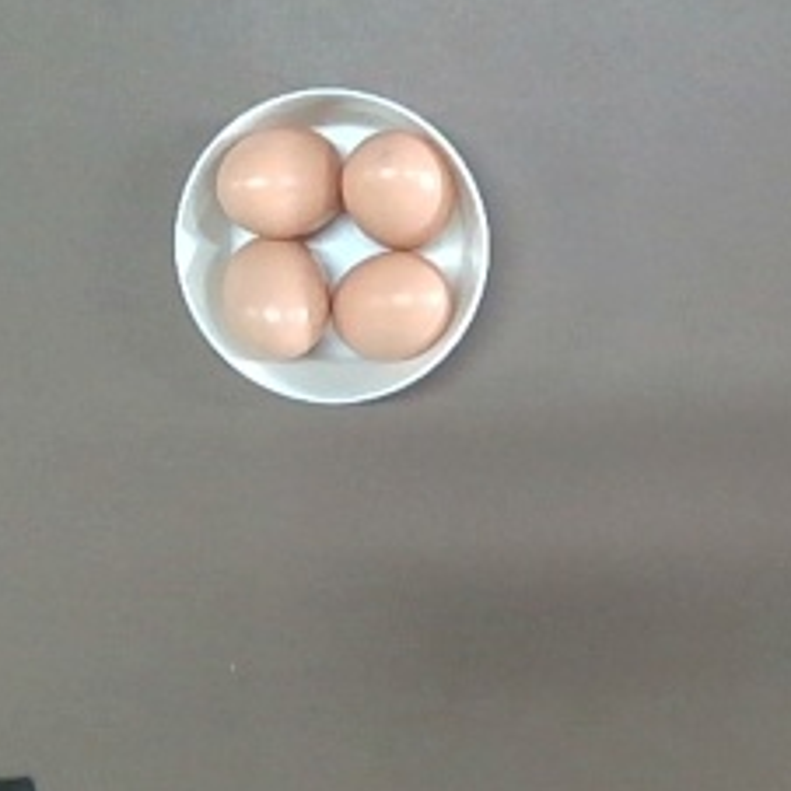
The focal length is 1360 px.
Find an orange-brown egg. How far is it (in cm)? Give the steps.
Position in the image: (271, 285)
Opposite edges: (276, 243), (276, 358)
Span in the image = 358 − 243 = 115 px
Actual span ≈ 4.4 cm
Depth = focal length × actual span / span in the image = 1360 × 4.4 / 115 = 52.0 cm
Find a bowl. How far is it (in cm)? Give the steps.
Position in the image: (341, 113)
Opposite edges: (332, 89), (332, 404)
Span in the image = 404 − 89 = 315 px
Actual span ≈ 12.1 cm
Depth = focal length × actual span / span in the image = 1360 × 12.1 / 315 = 52.2 cm
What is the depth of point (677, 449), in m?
0.570
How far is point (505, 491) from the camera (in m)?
0.573
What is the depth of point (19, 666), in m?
0.586
